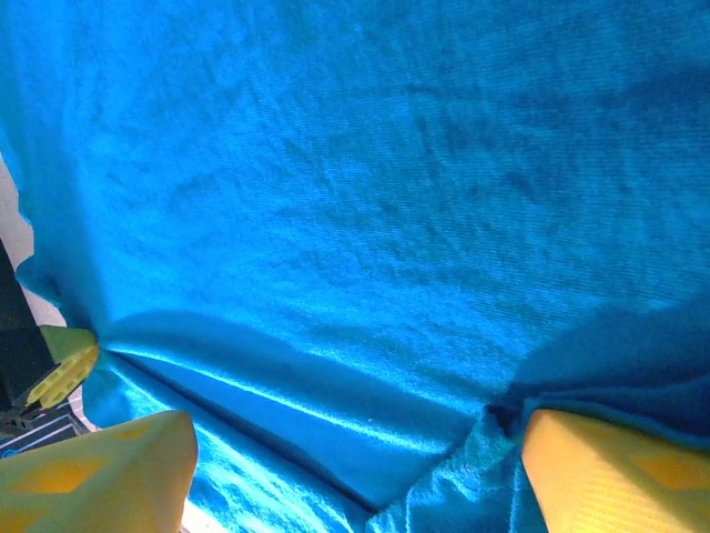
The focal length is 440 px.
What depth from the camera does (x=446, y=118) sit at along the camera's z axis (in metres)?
0.09

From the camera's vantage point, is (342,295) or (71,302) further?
(71,302)

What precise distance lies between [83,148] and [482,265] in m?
0.23

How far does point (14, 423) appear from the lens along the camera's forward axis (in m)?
0.34

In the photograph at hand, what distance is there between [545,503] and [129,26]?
196mm

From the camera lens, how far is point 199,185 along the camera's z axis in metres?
0.16

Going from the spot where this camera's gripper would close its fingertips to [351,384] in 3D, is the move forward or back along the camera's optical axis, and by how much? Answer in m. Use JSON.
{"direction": "forward", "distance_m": 0.044}

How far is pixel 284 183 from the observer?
0.13m

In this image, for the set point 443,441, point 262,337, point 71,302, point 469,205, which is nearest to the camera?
point 469,205

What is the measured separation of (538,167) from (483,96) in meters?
0.02

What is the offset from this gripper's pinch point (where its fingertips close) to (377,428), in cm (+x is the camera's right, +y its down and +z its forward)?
(0.5, 1.4, 4.1)

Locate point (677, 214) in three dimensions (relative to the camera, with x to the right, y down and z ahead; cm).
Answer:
(5.0, -0.9, 6.7)

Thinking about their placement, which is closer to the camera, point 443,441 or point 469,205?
point 469,205

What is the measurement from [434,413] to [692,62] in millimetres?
92

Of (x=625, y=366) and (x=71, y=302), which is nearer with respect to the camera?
(x=625, y=366)

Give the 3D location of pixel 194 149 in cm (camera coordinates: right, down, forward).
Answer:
(-5.8, -4.4, 15.6)

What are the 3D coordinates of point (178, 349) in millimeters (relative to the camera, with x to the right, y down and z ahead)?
(-92, 40, 222)

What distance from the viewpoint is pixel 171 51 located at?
5.70 inches

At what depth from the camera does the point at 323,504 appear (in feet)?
0.54

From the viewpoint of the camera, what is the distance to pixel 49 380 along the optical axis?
33.0 centimetres

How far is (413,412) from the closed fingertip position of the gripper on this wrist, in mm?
33

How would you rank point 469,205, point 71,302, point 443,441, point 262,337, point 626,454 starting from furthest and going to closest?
1. point 71,302
2. point 262,337
3. point 443,441
4. point 469,205
5. point 626,454

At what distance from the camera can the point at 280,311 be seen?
0.15 metres

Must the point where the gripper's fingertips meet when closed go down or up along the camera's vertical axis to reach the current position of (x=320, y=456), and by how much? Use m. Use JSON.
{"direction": "down", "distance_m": 0.036}

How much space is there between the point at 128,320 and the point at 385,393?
20.7 cm

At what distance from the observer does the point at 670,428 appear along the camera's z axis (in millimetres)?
77

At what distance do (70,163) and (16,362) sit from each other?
167mm
